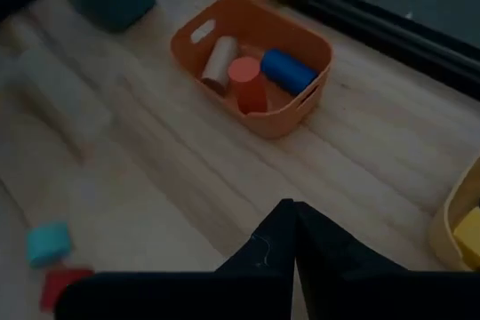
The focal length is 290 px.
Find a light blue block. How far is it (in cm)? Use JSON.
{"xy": [49, 245], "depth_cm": 26.1}
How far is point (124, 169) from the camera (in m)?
0.304
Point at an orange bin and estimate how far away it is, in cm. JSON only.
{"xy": [244, 20], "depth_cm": 32.4}
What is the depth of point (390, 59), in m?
0.322
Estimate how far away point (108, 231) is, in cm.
27.7
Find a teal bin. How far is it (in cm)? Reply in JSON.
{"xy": [112, 13], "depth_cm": 37.6}
